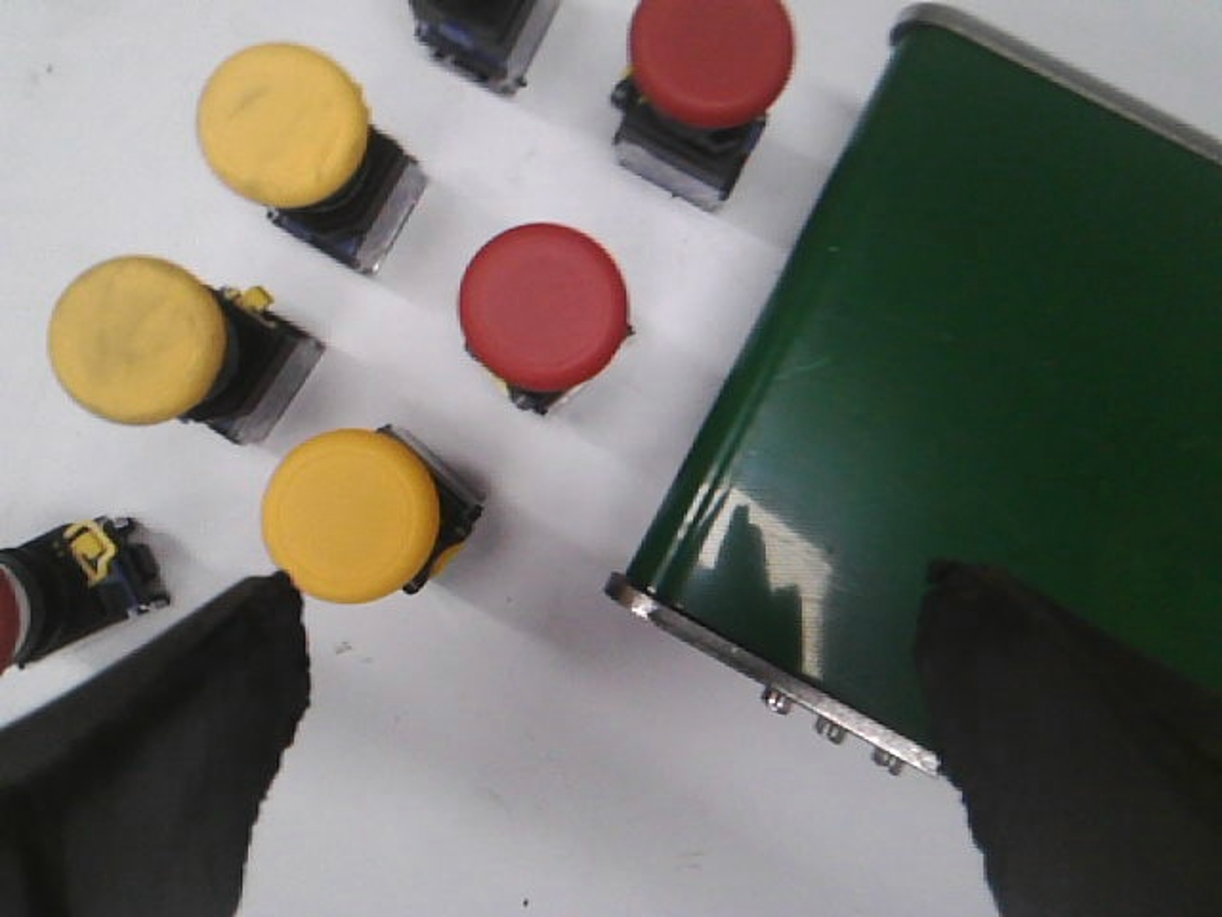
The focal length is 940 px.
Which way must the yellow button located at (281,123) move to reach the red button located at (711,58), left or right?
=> right
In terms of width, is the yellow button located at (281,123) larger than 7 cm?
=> No
